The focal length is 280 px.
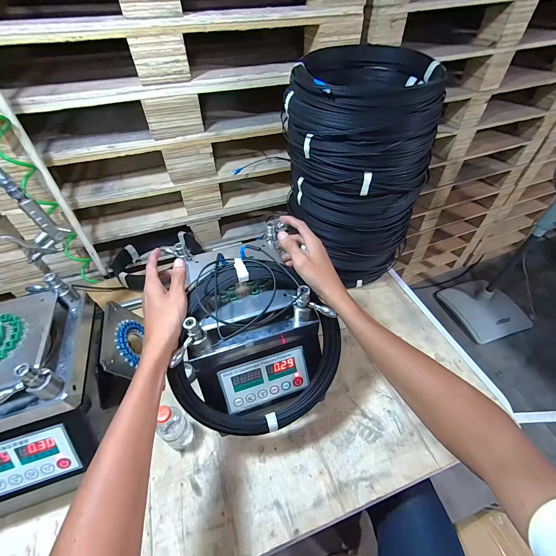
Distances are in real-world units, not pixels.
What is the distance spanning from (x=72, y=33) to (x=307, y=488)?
1.004 m

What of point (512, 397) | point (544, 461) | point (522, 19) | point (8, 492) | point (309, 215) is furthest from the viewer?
point (512, 397)

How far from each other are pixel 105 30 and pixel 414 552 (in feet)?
3.790

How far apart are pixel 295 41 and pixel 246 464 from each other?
1.291 metres

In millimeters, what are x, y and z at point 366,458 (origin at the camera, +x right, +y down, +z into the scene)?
(171, 348, 541)

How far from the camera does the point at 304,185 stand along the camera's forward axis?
637 mm

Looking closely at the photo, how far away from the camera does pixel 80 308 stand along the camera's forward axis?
0.519m

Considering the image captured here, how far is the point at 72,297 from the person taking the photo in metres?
0.517

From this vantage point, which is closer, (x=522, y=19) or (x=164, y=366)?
(x=164, y=366)

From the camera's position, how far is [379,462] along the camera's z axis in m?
0.536

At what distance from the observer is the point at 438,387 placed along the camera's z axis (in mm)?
331

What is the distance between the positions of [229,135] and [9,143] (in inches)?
20.62

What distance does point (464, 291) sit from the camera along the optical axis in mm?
1691

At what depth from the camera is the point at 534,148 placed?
1.256 meters

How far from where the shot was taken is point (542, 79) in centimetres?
104.4

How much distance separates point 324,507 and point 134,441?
1.246 feet

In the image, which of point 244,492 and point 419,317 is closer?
point 244,492

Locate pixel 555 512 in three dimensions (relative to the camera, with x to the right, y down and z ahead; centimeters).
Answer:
(22.0, 18.6, 22.3)

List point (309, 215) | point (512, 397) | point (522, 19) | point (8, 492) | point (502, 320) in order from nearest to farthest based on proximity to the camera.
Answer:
point (8, 492) → point (309, 215) → point (522, 19) → point (512, 397) → point (502, 320)

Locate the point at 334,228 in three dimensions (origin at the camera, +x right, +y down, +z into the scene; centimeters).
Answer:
(13.3, -11.6, 65.9)

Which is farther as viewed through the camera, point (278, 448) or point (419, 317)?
point (419, 317)

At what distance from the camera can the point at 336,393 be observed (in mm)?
621

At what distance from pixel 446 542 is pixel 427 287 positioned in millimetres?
1556
